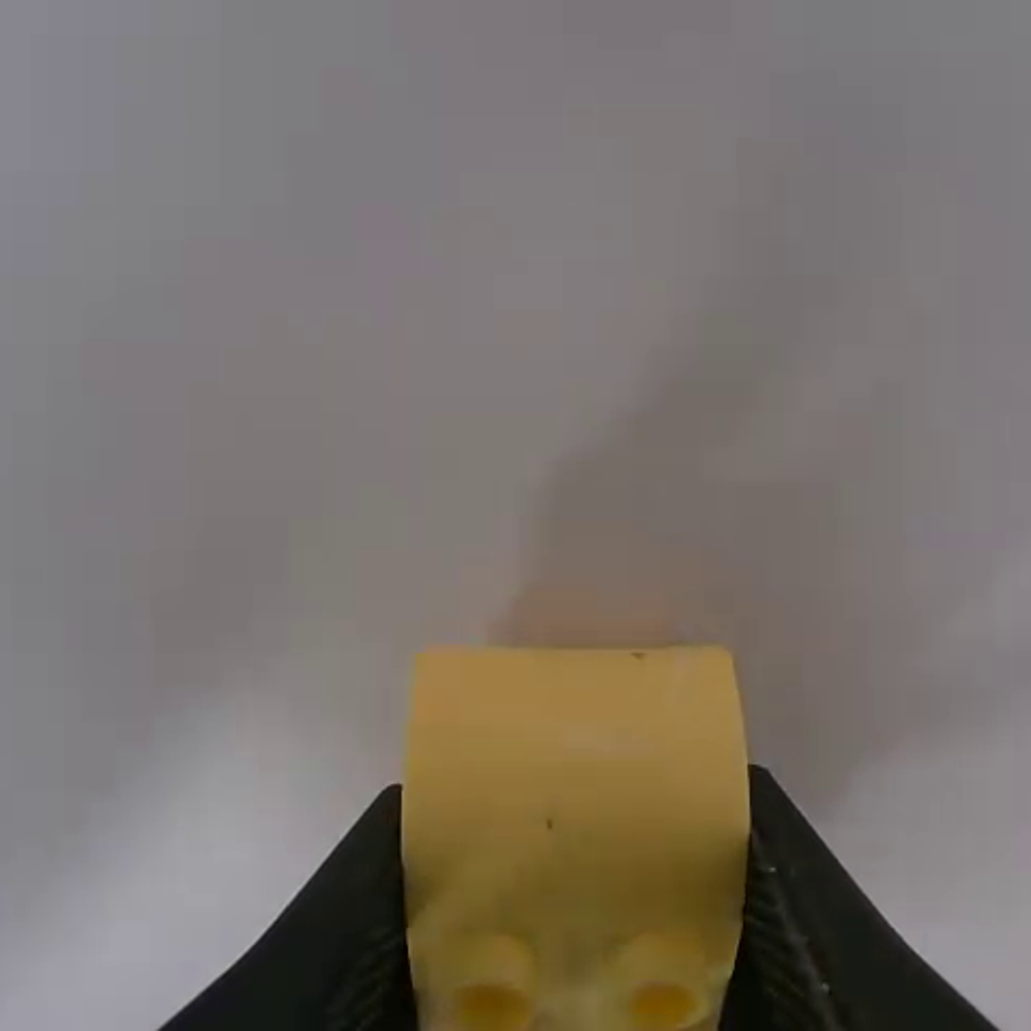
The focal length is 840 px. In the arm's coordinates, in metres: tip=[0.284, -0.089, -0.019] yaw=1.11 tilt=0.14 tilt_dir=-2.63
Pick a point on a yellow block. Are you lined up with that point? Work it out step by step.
Yellow block: at (576, 797)
Spot straight below the gripper: (551, 827)
Error right in the image ~ 0.004 m
Error up in the image ~ 0.014 m
Image right, in the arm's axes = (cos(yaw), sin(yaw)) = (cos(1.11), sin(1.11)) = (0.445, 0.896)
Image up, in the arm's axes = (-sin(yaw), cos(yaw)) = (-0.896, 0.445)
Move = error right * image right + error up * image up = 0.004 * (0.445, 0.896) + 0.014 * (-0.896, 0.445) = (-0.011, 0.010) m
Target = tip + move = (0.284, -0.089) + (-0.011, 0.010) = (0.273, -0.079) m
Distance to move = sqrt((-0.011)**2 + 0.010**2) = 0.015 m
Lined up (within 0.02 m)? 0.015 < 0.02, so yes
